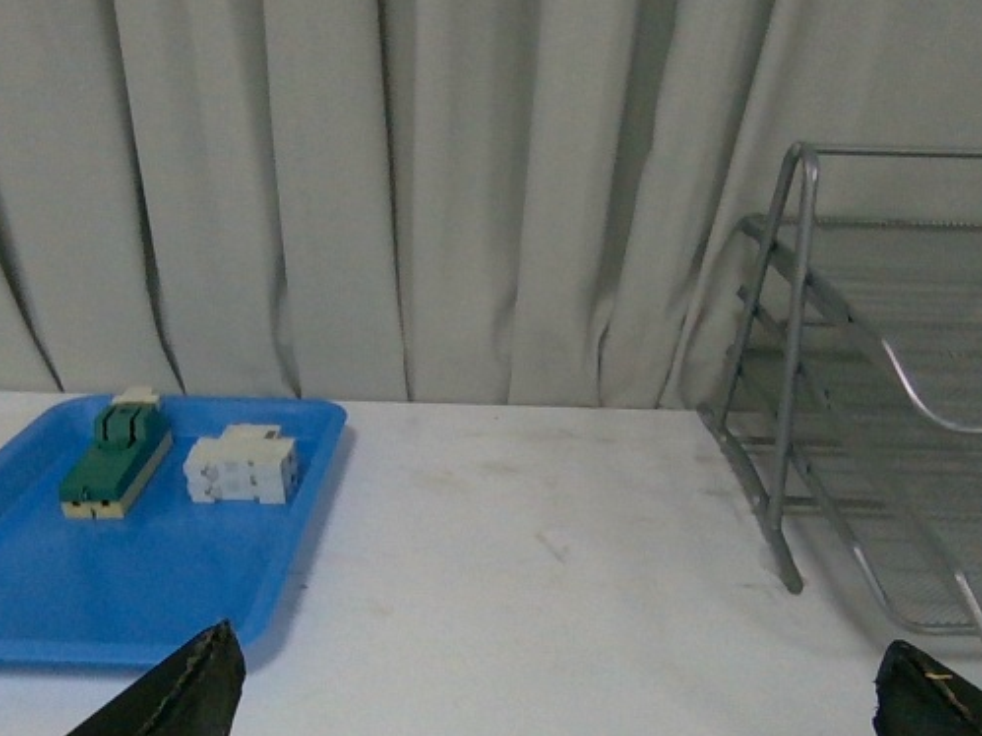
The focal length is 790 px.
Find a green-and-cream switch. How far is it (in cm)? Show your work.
Pixel: (111, 463)
Endpoints: (88, 444), (150, 478)
Apparent size = √((150 − 88)² + (478 − 444)²) = 71 px
Actual size ≈ 5.6 cm
Distance = focal length × actual size ÷ apparent size = 790 × 5.6 ÷ 71 = 62.3 cm
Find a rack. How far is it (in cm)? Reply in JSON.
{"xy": [918, 410], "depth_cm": 40.2}
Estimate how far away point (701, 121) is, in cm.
61.0
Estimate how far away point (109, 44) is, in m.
0.605
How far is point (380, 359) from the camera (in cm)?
75.1
